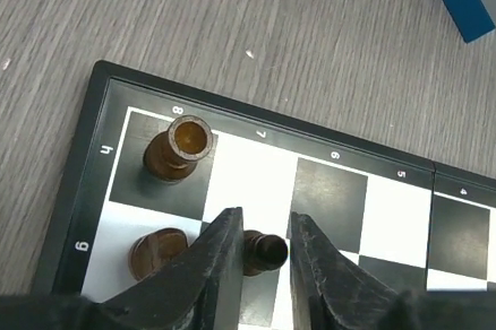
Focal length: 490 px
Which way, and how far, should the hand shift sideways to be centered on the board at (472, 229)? 9.1 cm right
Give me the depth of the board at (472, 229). ~21.3 cm
